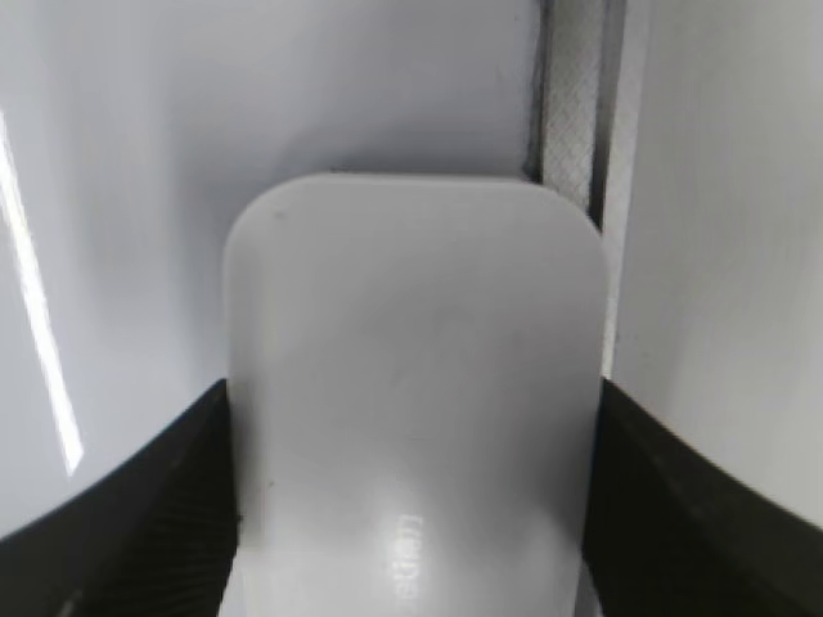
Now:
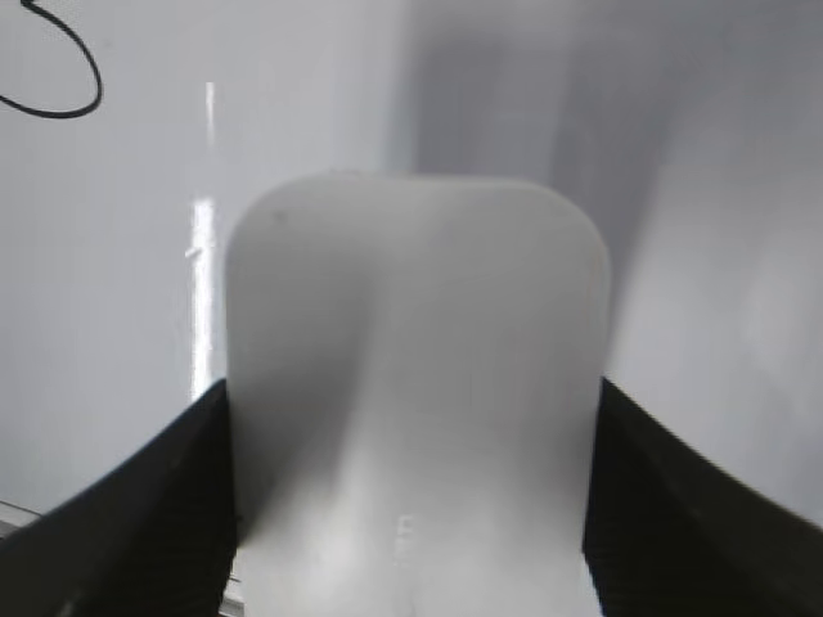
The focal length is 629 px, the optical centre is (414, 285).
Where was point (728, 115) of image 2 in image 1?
out of view
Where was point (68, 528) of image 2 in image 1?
on the gripper
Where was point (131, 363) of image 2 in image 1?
out of view
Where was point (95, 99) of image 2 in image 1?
out of view
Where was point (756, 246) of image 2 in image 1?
out of view
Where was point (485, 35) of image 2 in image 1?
out of view
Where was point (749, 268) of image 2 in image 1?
out of view
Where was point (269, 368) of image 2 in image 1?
moved
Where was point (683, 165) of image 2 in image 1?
out of view
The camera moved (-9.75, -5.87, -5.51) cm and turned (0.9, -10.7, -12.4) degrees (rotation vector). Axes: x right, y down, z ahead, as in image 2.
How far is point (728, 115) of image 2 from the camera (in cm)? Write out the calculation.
Match in image 1: out of view, so can't triangulate
Depth ≈ 16.4 cm
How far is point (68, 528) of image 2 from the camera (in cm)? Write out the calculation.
Match in image 1: it moves with the camera, so can't triangulate
Depth ≈ 7.1 cm
